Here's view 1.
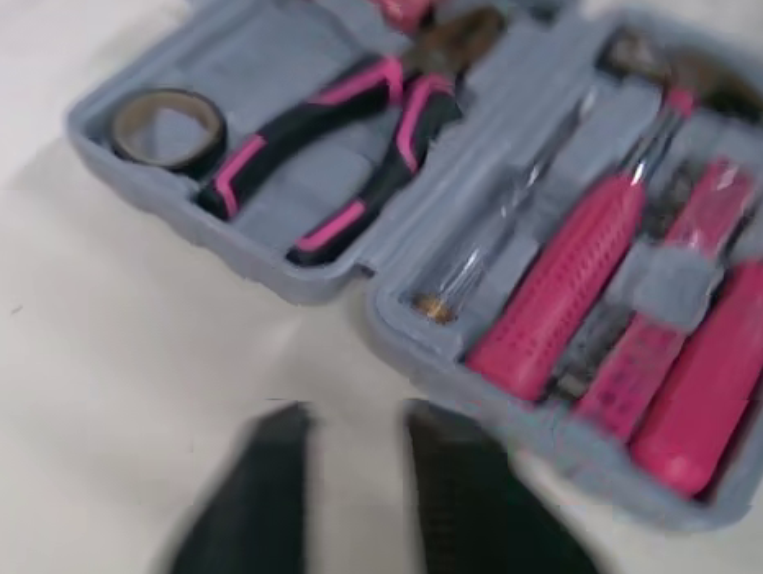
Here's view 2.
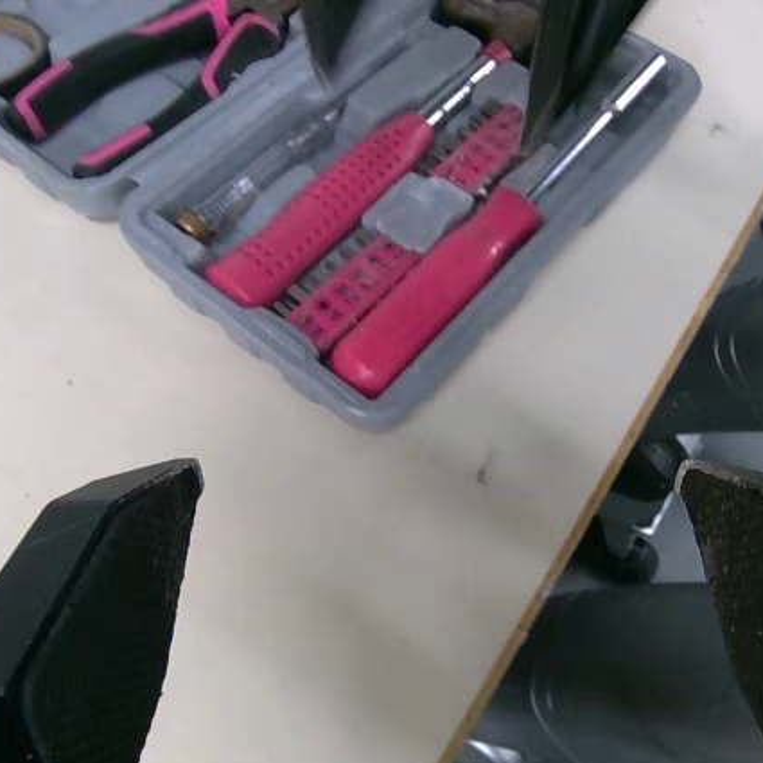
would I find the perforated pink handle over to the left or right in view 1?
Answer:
right
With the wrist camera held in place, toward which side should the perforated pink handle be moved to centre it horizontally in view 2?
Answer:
right
